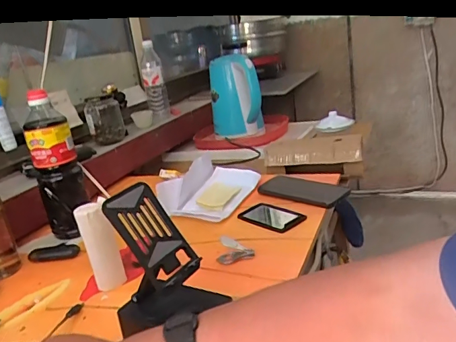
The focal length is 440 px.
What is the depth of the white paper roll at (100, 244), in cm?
62.3
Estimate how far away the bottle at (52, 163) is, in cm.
80.1
